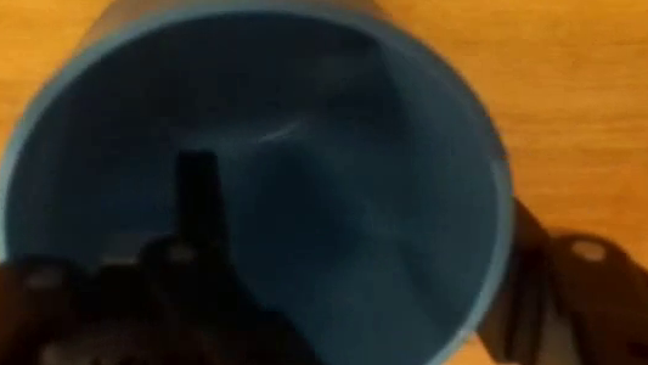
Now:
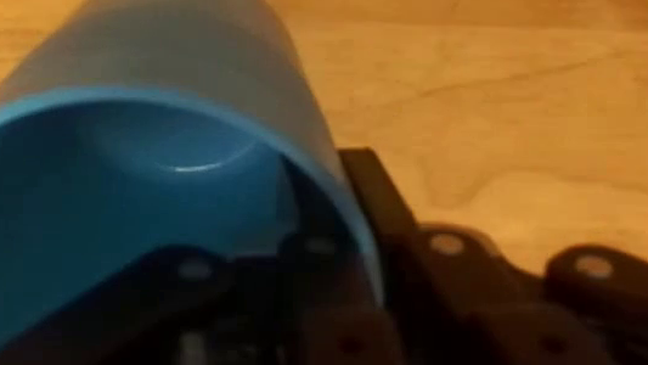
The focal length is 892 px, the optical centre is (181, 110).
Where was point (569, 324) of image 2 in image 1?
on the gripper
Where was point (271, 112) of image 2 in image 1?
moved
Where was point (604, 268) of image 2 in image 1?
on the gripper
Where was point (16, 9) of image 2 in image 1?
out of view
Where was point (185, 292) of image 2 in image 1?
on the gripper
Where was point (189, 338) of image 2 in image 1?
on the gripper
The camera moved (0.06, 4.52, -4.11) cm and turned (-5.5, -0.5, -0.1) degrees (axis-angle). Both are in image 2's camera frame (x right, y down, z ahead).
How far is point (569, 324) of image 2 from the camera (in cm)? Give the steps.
Same point in image 1: it moves with the camera, so can't triangulate
Depth ≈ 10.1 cm
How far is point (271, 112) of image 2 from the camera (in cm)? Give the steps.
Same point in image 1: it moved, so can't triangulate
Depth ≈ 13.5 cm
